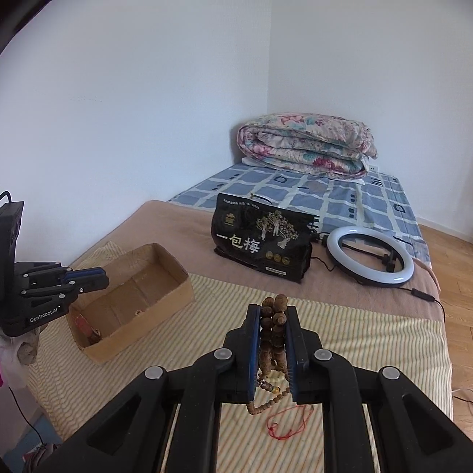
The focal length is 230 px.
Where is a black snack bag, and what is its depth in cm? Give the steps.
Location: (269, 238)
Edge pixels: (254, 268), (269, 205)
Apparent size = sqrt((269 - 254)^2 + (268 - 205)^2) = 65 px
Actual size ≈ 14.6 cm
Distance from the camera = focal length * actual size / apparent size = 230 * 14.6 / 65 = 51.7 cm
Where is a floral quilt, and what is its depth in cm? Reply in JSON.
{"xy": [330, 146], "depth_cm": 101.2}
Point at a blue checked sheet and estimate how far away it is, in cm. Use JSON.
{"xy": [374, 201], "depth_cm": 93.6}
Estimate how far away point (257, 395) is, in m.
0.288
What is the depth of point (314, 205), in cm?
84.3
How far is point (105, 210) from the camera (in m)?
0.583
